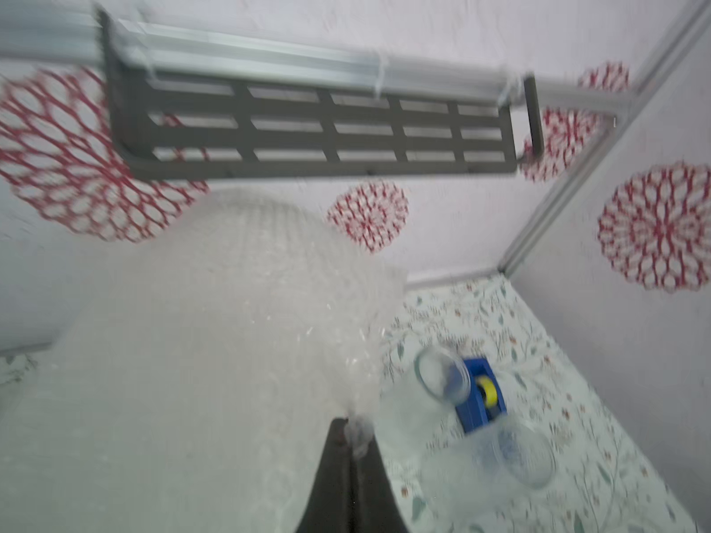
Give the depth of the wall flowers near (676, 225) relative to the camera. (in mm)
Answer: 511 millimeters
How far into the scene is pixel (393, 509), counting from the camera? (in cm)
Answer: 6.0 centimeters
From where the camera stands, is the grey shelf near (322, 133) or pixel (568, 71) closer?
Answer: The grey shelf near (322, 133)
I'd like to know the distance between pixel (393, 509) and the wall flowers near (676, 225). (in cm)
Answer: 72.4 centimeters
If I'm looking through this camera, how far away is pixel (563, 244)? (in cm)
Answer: 69.7 centimeters
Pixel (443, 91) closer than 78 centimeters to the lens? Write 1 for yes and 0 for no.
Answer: 1
